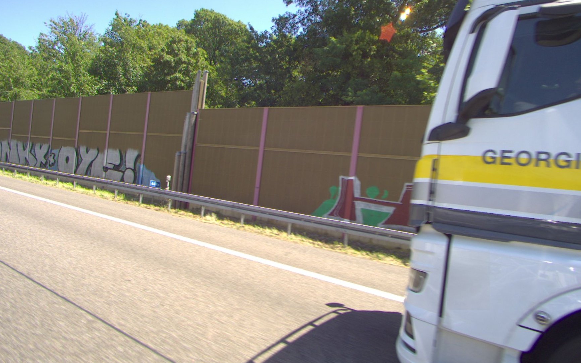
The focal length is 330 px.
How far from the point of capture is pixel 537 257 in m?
2.19

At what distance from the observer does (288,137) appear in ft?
42.2

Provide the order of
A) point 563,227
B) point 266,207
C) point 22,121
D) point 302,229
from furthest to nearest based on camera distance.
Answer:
point 22,121
point 266,207
point 302,229
point 563,227

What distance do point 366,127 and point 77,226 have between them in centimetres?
883

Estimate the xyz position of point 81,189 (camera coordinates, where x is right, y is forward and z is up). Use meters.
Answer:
(-12.02, 18.93, -0.44)

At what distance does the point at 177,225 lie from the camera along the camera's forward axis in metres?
9.96

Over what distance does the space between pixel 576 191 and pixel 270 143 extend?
1158 cm

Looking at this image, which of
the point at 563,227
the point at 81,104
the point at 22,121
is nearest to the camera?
the point at 563,227

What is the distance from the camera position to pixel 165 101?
19.2m

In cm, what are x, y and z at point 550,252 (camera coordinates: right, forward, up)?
(167, 209, -44)

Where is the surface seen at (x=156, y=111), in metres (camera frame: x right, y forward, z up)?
(-7.92, 19.53, 3.95)

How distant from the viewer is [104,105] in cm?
2251

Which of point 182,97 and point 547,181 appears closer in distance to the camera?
point 547,181

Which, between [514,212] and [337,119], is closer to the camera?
[514,212]

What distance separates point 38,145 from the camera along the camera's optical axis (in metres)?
27.3

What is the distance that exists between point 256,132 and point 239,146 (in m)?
1.04

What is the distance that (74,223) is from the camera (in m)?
7.98

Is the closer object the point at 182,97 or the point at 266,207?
the point at 266,207

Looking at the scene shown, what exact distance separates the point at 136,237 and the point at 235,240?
2475 mm

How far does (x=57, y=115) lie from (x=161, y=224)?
22612mm

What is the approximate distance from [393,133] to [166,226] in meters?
7.57

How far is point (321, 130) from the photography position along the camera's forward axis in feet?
39.8

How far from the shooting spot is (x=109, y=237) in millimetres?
6939
